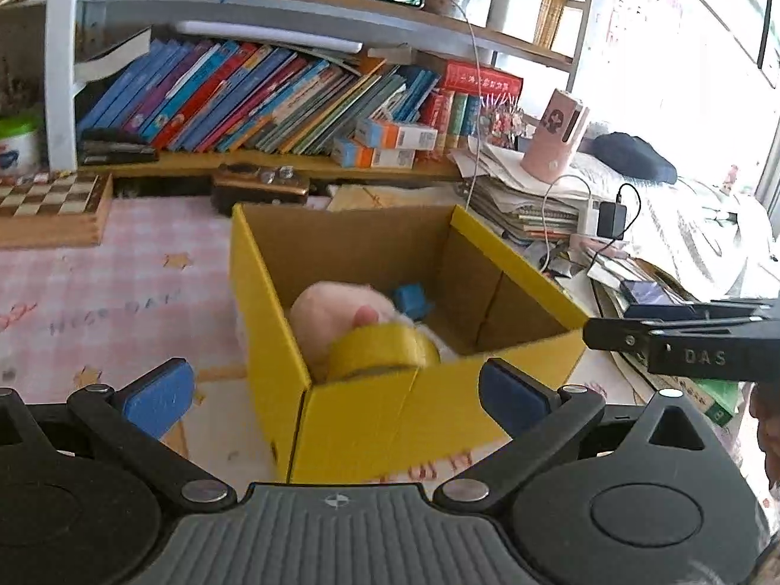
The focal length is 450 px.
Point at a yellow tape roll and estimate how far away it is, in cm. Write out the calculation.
Position in the image: (381, 348)
Edges: (329, 356), (432, 341)
Apparent span = √((432 - 329)² + (356 - 341)²) = 104 px
Actual span ≈ 7.6 cm
Distance from the camera = focal length × actual span / apparent span = 450 × 7.6 / 104 = 32.9 cm
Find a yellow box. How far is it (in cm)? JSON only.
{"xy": [362, 428], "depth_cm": 24.8}
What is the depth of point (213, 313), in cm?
43.3
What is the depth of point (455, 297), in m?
0.474
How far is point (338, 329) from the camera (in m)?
0.345
